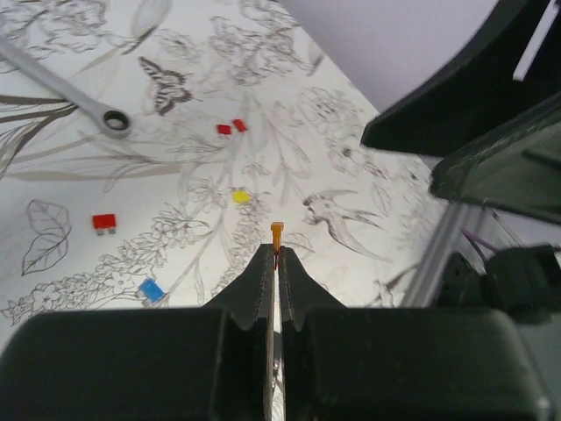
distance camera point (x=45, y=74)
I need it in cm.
The depth is 34.3cm.
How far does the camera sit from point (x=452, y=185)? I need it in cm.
It's 12.6cm away.
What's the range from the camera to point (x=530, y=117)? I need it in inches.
Approximately 4.8in.
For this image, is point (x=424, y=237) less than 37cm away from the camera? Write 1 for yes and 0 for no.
0
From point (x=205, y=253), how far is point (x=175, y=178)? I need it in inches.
About 3.5in apart.
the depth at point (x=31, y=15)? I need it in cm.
It's 37.3cm away.
